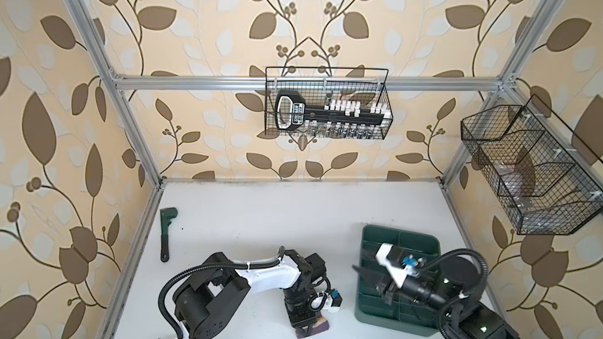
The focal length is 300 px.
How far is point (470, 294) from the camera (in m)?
0.479
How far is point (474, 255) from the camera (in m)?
0.457
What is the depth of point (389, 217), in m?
1.106
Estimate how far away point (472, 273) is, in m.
0.502
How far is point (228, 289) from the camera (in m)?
0.500
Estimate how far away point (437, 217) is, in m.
1.110
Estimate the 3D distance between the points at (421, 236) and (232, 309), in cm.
70.5
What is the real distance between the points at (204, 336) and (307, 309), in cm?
33.0
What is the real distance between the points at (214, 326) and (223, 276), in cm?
8.8
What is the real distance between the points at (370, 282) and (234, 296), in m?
0.295
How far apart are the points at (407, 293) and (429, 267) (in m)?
0.129
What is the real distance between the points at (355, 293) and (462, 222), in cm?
59.0
